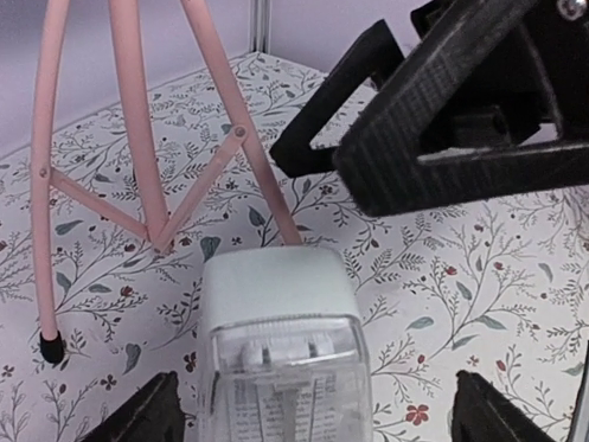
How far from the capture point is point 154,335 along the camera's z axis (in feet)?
0.990

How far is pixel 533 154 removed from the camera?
0.076m

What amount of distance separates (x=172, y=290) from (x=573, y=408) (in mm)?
354

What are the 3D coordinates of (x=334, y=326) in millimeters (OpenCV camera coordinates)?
(9, 25, 92)

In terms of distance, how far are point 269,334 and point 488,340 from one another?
0.286m

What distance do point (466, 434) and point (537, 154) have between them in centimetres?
6.9

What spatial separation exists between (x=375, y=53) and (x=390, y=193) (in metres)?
0.107

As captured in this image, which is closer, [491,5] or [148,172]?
[491,5]

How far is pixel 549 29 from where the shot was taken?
68 millimetres

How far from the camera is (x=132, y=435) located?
0.071 m

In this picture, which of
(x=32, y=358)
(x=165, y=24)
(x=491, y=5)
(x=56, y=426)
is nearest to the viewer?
(x=491, y=5)

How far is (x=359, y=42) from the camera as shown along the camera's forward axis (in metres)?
0.160

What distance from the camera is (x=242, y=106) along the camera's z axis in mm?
246

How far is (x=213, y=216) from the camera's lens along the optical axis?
1.346 ft

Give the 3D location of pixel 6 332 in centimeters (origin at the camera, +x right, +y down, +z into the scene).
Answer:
(-25.0, 10.0, 28.3)

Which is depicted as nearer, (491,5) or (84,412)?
(491,5)

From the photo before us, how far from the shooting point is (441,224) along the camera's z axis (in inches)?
16.45

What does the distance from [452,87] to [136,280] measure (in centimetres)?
33.0

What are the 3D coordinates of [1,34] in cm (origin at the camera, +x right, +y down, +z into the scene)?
(-40.4, -24.2, 41.1)

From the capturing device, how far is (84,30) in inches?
20.22

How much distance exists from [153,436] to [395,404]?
230 millimetres

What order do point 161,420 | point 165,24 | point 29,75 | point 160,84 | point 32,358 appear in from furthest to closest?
point 160,84 → point 165,24 → point 29,75 → point 32,358 → point 161,420
